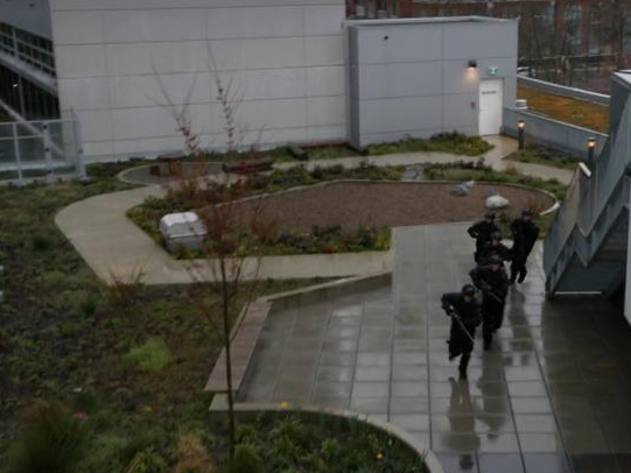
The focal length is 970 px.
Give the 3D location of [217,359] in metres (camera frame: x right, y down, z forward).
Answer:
(-1.28, 1.61, 12.76)

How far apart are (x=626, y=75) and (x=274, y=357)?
20.1 feet

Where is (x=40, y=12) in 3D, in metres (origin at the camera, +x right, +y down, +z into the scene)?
(-7.96, -6.51, 28.64)

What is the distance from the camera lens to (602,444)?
10.3 metres

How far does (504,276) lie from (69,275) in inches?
320

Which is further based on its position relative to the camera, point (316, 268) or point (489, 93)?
point (489, 93)

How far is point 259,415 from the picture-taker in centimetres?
1095

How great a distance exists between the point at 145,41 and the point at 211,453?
19.6 metres

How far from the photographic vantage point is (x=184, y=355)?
1305 centimetres

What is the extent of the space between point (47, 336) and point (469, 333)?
6.08 meters

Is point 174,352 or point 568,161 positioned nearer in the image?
point 174,352

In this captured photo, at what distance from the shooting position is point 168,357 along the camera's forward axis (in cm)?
1284

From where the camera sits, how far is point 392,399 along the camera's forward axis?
11.7 m

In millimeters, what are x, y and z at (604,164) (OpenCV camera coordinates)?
(3448, -856, 11315)

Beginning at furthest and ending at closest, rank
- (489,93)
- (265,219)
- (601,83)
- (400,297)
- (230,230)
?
(601,83) > (489,93) > (265,219) > (400,297) > (230,230)

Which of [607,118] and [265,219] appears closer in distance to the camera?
[265,219]

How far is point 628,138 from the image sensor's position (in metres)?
9.83

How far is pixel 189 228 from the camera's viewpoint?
61.0ft

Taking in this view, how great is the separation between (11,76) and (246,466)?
3048 centimetres

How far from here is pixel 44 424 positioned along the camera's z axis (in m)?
9.64

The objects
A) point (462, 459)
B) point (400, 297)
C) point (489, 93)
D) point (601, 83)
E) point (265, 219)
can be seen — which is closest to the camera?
point (462, 459)

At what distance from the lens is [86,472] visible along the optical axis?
9.60 metres

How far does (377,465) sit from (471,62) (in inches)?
871
